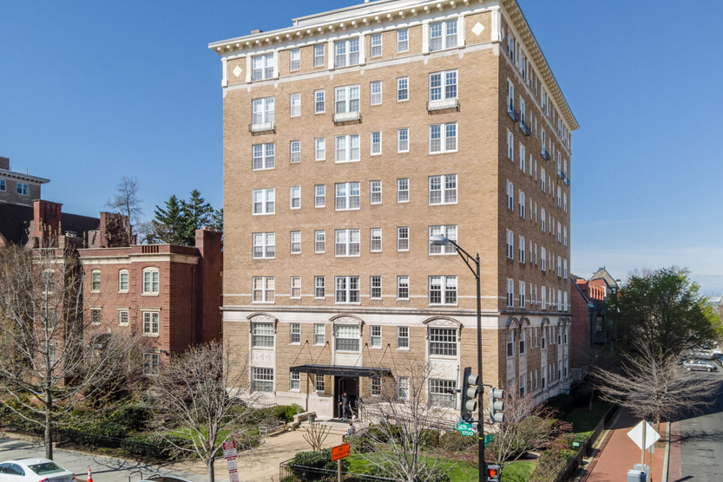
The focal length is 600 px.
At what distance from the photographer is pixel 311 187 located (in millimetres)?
41544

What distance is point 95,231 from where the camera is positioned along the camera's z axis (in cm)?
5768

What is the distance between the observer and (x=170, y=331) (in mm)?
45294

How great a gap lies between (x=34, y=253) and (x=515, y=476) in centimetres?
3823

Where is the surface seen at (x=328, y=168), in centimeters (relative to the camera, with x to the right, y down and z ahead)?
(-222, -495, 4091)

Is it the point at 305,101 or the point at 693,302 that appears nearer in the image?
the point at 305,101

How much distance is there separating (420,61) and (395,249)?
12.2 m

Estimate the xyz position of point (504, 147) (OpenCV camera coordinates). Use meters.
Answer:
(9.10, -5.93, 37.45)

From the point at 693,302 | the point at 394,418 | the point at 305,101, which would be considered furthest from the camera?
the point at 693,302

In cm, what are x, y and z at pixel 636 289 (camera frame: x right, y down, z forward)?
(2644, 471, 5636)

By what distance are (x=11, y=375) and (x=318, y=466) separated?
1489 centimetres

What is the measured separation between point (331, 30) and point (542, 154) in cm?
2075

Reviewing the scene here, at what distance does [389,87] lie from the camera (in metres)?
39.1

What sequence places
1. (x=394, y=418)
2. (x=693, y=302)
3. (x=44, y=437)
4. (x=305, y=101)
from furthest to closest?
(x=693, y=302) → (x=305, y=101) → (x=44, y=437) → (x=394, y=418)

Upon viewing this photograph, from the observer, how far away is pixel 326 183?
40.9m

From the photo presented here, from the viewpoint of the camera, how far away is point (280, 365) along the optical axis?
41.6m

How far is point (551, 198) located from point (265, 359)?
29.5m

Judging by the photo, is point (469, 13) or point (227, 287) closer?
point (469, 13)

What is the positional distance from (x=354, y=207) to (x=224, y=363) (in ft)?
46.2

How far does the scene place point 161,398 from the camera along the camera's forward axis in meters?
31.0

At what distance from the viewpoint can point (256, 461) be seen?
30.3 meters

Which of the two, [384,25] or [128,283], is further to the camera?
[128,283]

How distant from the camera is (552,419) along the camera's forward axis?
34623mm
